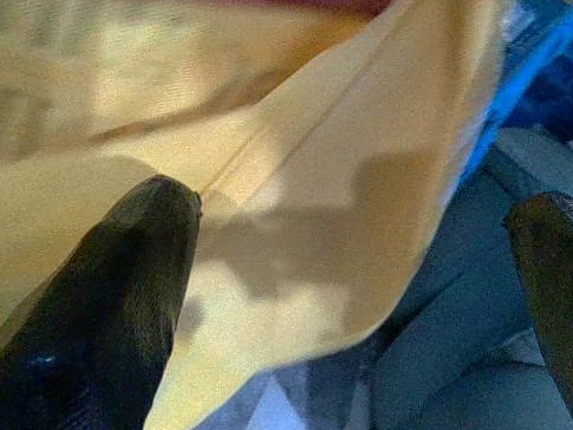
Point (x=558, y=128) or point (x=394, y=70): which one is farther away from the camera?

Point (x=558, y=128)

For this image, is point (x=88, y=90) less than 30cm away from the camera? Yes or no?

Yes

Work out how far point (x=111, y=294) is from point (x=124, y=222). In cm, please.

Approx. 1.5cm

